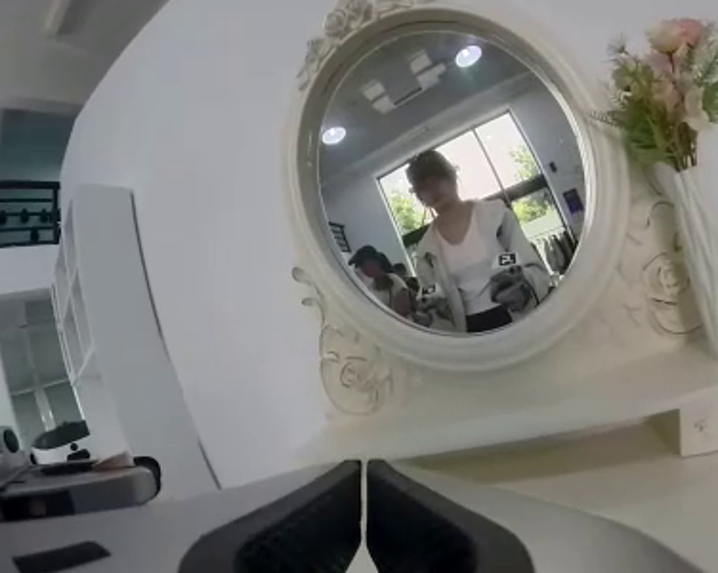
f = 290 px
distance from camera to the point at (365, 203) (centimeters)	50.3
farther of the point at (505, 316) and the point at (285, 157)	point at (285, 157)
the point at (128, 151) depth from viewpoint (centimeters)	106.1
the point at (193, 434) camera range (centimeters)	89.2
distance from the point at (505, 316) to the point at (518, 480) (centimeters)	23.1
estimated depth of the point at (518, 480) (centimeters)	29.4
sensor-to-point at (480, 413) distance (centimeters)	36.7
